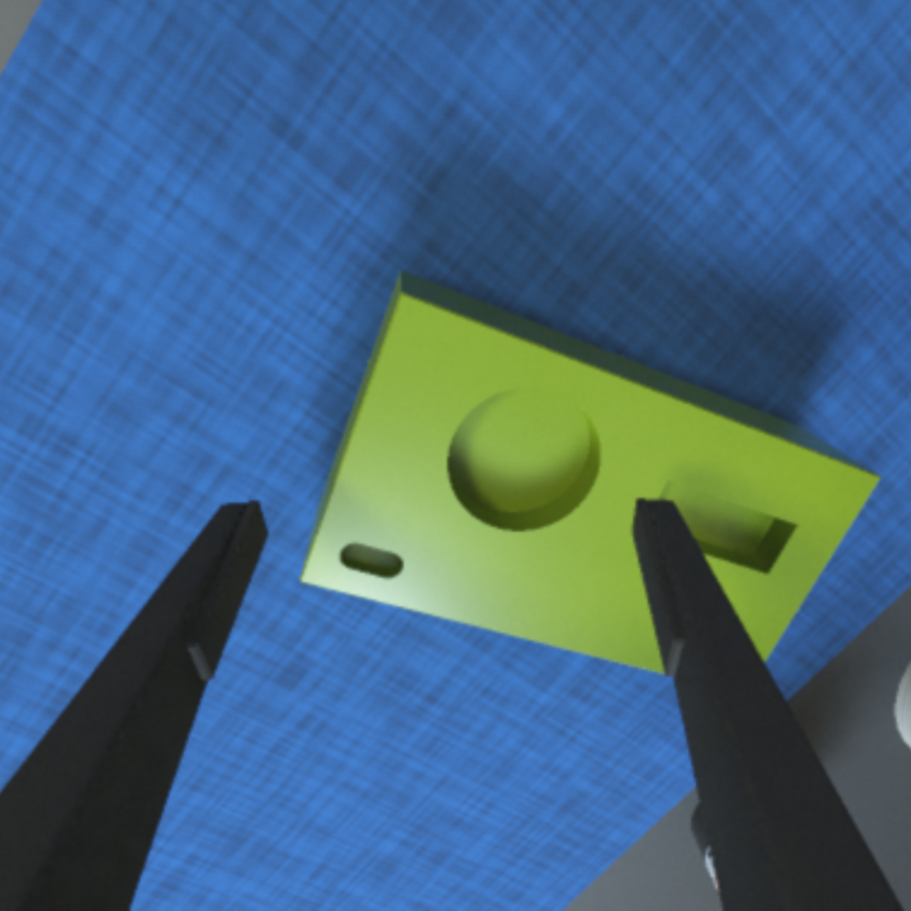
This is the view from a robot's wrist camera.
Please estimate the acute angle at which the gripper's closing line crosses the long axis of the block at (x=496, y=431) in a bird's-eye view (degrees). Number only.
23
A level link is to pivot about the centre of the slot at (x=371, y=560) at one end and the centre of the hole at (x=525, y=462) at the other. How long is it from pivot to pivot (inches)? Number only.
2
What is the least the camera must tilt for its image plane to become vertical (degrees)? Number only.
67
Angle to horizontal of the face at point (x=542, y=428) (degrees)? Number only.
0
